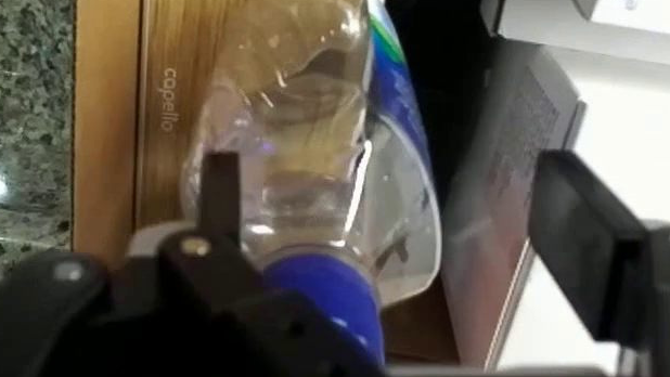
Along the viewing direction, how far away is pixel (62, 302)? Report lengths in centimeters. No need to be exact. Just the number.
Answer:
11
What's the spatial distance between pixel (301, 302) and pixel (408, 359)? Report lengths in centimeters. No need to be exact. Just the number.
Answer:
28
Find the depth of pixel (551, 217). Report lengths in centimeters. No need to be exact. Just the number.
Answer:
16
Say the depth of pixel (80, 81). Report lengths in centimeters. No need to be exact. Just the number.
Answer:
24
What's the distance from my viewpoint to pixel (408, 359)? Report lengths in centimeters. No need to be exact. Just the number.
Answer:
37
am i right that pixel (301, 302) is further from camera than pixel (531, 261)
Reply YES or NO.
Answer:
NO
